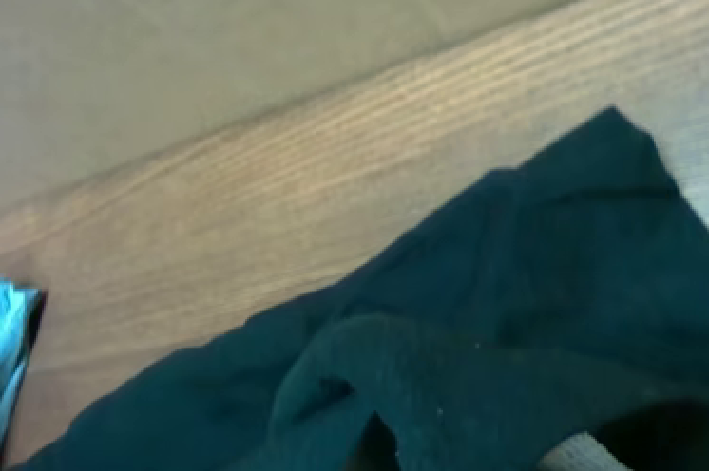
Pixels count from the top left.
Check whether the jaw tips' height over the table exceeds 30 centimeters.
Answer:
Nope
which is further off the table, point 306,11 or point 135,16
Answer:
Point 135,16
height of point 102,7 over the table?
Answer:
Roughly 14.2 centimeters
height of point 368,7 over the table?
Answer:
Roughly 5.5 centimeters
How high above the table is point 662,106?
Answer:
Roughly 0.0 centimeters
